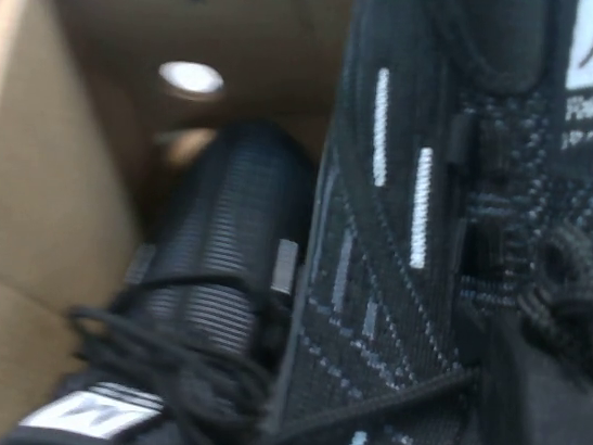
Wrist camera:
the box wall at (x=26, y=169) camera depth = 249 mm
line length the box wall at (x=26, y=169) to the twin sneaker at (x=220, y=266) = 81 mm
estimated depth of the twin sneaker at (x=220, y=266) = 267 mm
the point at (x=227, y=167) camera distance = 298 mm
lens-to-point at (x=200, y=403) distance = 215 mm
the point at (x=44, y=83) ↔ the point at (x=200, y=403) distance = 142 mm
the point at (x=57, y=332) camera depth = 257 mm
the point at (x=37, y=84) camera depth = 260 mm
